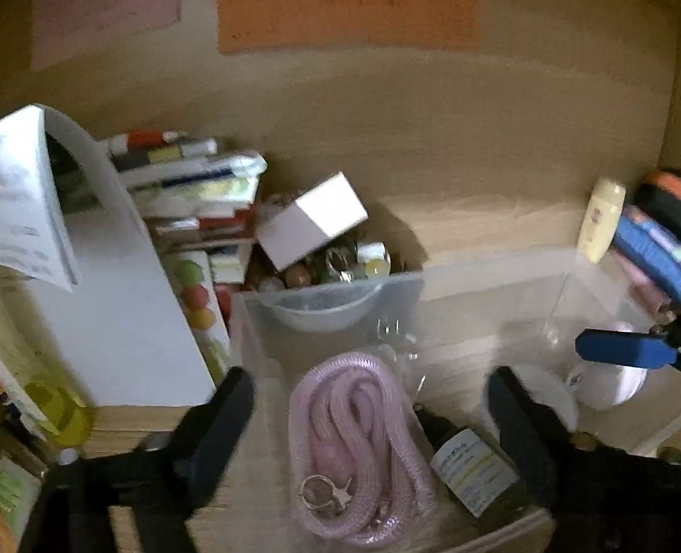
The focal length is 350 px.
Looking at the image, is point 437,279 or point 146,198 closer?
point 146,198

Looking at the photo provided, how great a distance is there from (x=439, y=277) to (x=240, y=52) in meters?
0.215

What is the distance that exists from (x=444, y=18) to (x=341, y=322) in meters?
0.248

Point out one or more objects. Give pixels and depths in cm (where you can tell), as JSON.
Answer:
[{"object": "pale wooden back panel", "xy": [512, 140], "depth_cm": 27.9}, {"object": "yellow-green clear bottle", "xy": [52, 405]}, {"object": "curled white printed sheet", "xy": [11, 208]}]

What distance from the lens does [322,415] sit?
0.612 feet

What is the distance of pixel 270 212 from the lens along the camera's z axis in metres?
0.225

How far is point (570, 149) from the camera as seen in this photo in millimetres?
289

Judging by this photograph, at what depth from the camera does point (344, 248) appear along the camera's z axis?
0.828 ft

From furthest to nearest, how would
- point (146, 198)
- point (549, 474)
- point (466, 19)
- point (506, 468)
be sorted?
point (466, 19), point (146, 198), point (506, 468), point (549, 474)

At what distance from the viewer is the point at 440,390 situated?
0.734 feet

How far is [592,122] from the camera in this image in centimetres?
27.2

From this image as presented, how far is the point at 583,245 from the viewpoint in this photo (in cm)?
33.0

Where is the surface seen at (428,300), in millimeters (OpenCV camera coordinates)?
(59, 16, 229)

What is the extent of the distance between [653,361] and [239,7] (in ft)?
1.108

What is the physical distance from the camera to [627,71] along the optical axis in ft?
0.763

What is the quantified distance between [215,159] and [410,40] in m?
0.172

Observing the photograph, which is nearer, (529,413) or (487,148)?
(529,413)

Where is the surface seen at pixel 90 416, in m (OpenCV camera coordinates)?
(-0.202, 0.108, 0.206)
